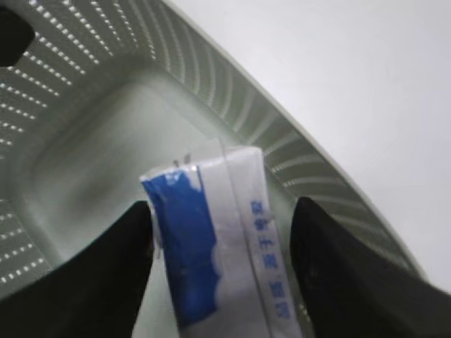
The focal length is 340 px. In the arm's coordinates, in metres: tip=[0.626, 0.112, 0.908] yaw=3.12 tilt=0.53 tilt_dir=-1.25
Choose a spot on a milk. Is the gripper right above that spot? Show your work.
Milk: pixel (191, 232)
Where the gripper would land: (223, 228)
Gap right in the image ≈ -0.007 m
Gap up in the image ≈ 0.001 m
Image right, in the arm's axes = (cos(yaw), sin(yaw)) = (cos(3.12), sin(3.12)) = (-1.000, 0.022)
Image up, in the arm's axes = (-sin(yaw), cos(yaw)) = (-0.022, -1.000)
Move = gap right × image right + gap up × image up = -0.007 × (-1.000, 0.022) + 0.001 × (-0.022, -1.000) = (0.007, -0.001) m
Goal = tip + move = (0.626, 0.112) + (0.007, -0.001) = (0.633, 0.111) m
Length of the move = √(0.007² + (-0.001)²) = 0.007 m
Lined up (within 0.02 m)? 0.007 < 0.02, so yes
